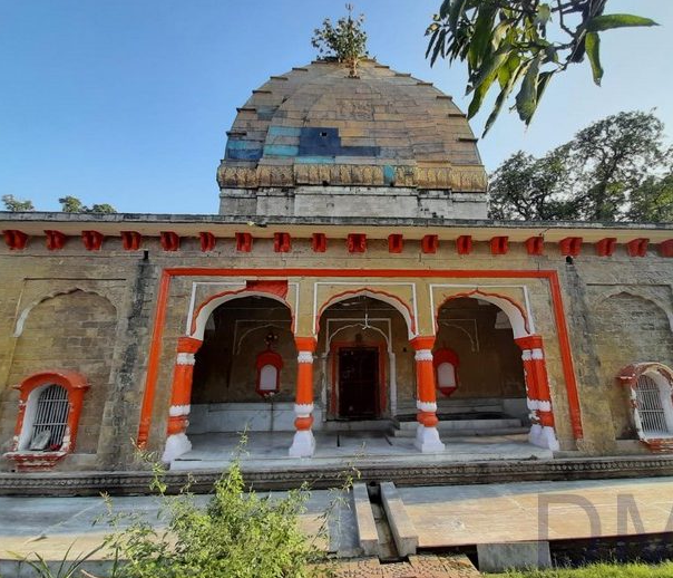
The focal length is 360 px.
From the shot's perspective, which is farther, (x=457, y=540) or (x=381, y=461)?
(x=381, y=461)

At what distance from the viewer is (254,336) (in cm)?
975

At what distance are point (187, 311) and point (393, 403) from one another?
18.5ft

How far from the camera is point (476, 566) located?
3780mm

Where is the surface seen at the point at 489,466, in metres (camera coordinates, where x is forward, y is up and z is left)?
(6.01, -2.98, -2.58)

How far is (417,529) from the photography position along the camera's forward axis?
14.1ft

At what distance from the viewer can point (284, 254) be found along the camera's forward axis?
720 centimetres

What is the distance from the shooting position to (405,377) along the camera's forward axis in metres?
9.65

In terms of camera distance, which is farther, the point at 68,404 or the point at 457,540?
the point at 68,404

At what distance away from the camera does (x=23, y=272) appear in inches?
277

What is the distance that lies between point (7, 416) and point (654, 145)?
21552 millimetres

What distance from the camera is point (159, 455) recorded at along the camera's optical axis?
629 centimetres

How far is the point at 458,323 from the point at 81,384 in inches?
342

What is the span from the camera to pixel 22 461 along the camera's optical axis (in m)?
6.12

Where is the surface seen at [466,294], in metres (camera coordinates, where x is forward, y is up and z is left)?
(7.21, -0.09, -2.66)

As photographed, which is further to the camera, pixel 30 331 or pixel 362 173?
pixel 362 173

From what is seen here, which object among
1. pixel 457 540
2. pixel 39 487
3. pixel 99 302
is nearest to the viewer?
pixel 457 540

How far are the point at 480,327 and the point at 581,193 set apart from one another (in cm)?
1049

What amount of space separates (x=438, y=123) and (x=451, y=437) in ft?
29.8

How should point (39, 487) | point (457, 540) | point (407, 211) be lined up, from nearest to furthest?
point (457, 540), point (39, 487), point (407, 211)

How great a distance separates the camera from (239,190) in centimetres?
1009

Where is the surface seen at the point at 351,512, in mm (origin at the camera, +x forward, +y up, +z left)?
(4803, -2929, -209)

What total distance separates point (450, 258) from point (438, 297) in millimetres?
866
